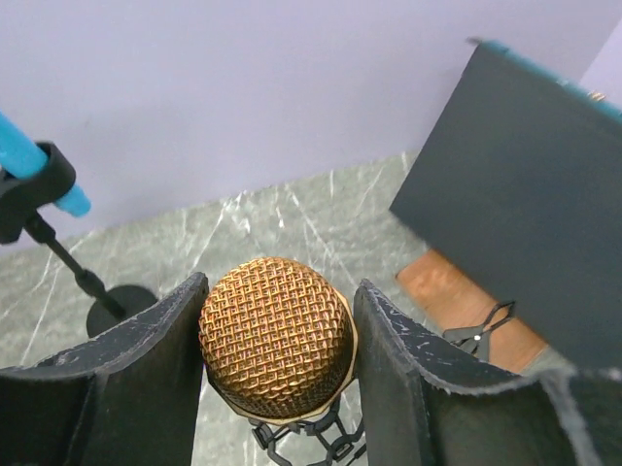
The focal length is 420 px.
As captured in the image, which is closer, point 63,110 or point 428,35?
point 63,110

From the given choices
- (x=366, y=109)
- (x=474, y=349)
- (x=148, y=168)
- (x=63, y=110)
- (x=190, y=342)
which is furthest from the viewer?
(x=366, y=109)

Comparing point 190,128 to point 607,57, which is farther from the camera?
point 607,57

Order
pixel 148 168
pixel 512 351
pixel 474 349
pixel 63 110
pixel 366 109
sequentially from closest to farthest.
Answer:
pixel 474 349 < pixel 63 110 < pixel 512 351 < pixel 148 168 < pixel 366 109

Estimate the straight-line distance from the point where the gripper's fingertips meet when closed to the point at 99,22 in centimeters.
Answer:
47.4

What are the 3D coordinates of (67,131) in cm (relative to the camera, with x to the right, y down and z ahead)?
(-33.5, -14.0, 56.9)

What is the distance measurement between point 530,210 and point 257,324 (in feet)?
1.75

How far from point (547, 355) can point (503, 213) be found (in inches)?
8.83

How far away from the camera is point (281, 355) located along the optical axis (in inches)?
4.64

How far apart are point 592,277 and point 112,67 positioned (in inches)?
25.88

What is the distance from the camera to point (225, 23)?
0.52m

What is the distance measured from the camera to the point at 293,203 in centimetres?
76.2

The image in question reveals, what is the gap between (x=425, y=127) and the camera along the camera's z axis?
2.621 feet

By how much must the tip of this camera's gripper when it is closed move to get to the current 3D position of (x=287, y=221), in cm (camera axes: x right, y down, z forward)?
(-3.4, -3.8, 59.2)

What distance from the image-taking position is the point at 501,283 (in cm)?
61.8

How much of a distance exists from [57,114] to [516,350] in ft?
2.34

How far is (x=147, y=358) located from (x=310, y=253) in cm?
62.6

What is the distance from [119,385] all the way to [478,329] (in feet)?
1.30

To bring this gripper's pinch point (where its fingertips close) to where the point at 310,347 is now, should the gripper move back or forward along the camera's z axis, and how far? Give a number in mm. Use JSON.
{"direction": "back", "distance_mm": 30}

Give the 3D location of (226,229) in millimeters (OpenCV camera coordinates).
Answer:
(-147, -6, 731)

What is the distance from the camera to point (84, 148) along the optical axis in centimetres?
59.7

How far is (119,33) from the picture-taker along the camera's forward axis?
48.8cm

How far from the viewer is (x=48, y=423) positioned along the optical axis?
5.0 centimetres

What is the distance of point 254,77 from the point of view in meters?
0.59

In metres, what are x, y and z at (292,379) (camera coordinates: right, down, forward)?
(-0.005, 0.041, 0.117)

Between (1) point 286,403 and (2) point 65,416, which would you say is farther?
(1) point 286,403

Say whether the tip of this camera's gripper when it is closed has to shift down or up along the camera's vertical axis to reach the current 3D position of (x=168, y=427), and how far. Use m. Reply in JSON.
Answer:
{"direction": "down", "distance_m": 0.021}
